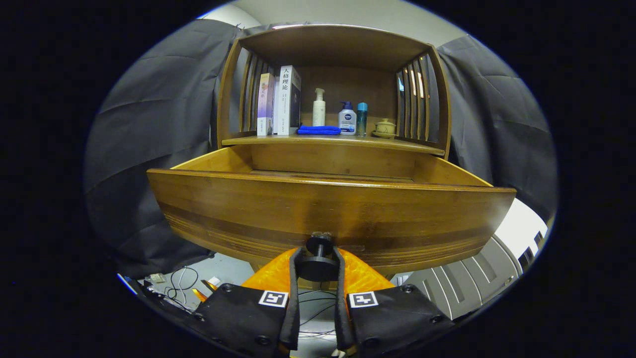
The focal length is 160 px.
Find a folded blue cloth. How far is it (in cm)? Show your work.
Location: (318, 130)
Opposite edges: (296, 130), (341, 131)
Apparent size = √((341 - 296)² + (131 - 130)²) = 45 px
True size ≈ 13.8 cm
Depth = focal length · true size / apparent size = 160 · 13.8 / 45 = 49.1 cm
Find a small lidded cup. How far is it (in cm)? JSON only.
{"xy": [385, 128], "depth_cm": 51.8}
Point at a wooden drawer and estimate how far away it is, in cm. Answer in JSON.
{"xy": [328, 204], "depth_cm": 13.9}
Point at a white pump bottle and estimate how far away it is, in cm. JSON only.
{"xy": [319, 108], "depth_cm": 50.3}
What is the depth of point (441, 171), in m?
0.280
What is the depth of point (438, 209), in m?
0.134
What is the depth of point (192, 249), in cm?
75.7
